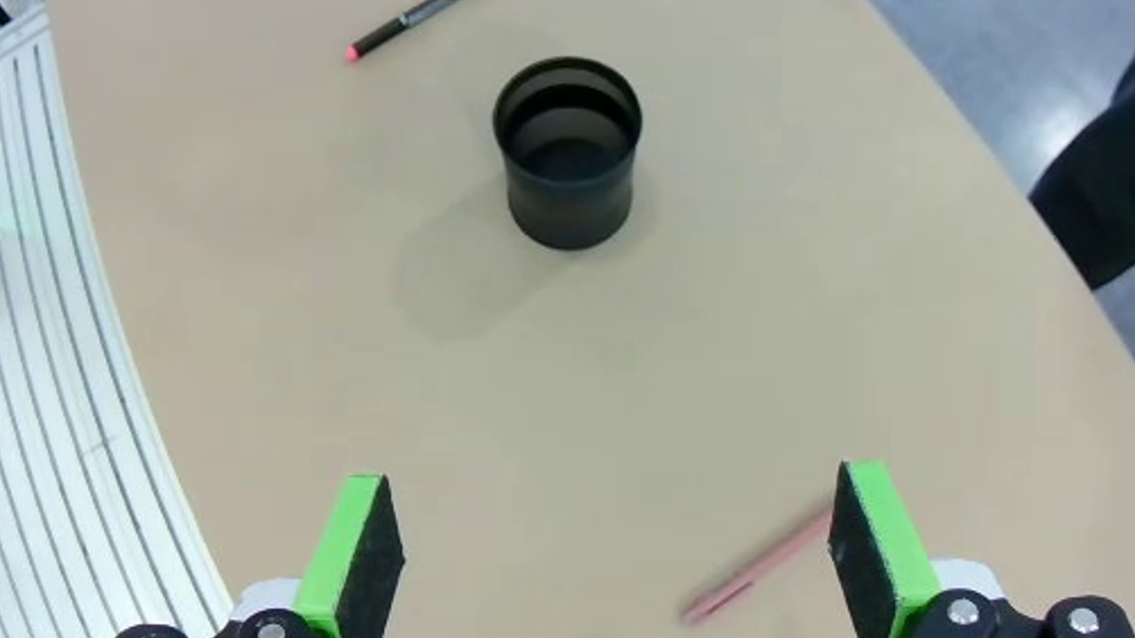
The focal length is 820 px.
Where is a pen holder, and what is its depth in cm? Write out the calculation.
Location: (568, 111)
Edge pixels: (551, 245), (575, 59)
Span in the image = sqrt((575 - 551)**2 + (245 - 59)**2) = 188 px
Real span ~ 11.6 cm
Distance from the camera = focal length * real span / span in the image = 820 * 11.6 / 188 = 50.6 cm
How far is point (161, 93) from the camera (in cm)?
56.5
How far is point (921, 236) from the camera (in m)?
0.535
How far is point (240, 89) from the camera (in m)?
0.567
